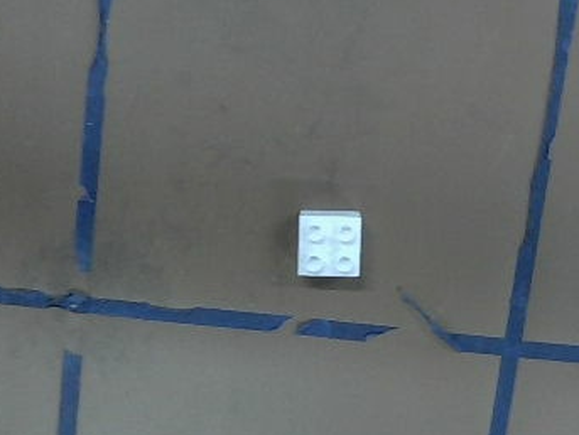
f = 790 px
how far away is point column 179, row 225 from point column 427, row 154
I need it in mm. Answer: Roughly 136 mm.
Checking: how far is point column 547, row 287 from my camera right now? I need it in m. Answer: Roughly 0.419 m.
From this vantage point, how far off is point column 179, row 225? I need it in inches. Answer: Roughly 16.5 in.
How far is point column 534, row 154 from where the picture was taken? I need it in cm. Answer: Roughly 40.7 cm.
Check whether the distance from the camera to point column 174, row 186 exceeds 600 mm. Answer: No.
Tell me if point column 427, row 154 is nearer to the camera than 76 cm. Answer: Yes.
